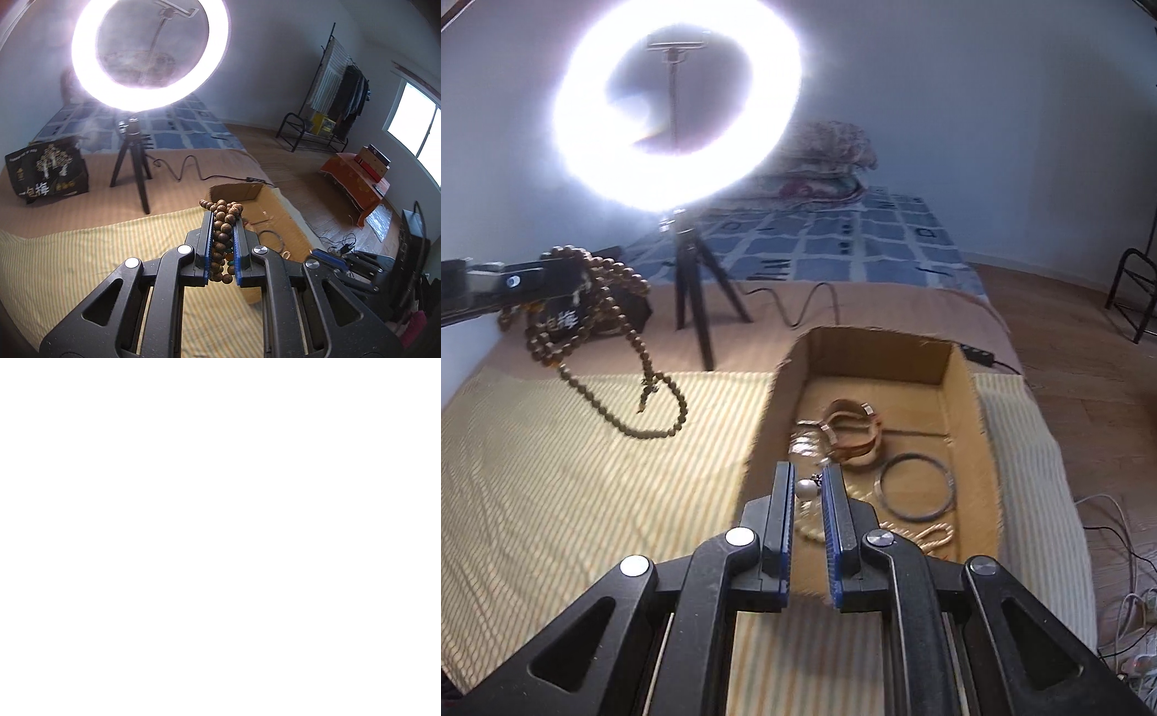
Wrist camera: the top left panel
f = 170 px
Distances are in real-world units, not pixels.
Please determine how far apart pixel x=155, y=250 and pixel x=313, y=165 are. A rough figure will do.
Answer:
The segment joining pixel x=155, y=250 and pixel x=313, y=165 has a length of 1.9 meters.
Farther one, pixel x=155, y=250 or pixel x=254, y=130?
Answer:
Comparing pixel x=254, y=130 and pixel x=155, y=250, the more distant object is pixel x=254, y=130.
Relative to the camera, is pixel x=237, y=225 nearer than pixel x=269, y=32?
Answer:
yes
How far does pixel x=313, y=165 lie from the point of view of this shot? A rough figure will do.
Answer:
In this image, the depth of pixel x=313, y=165 is roughly 1.7 meters.
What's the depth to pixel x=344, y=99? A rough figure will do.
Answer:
Relative to the camera, pixel x=344, y=99 sits at a depth of 1.6 meters.
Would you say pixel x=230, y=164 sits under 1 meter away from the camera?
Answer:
yes
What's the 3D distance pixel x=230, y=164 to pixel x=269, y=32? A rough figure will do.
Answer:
The distance from pixel x=230, y=164 to pixel x=269, y=32 is 1.7 meters.
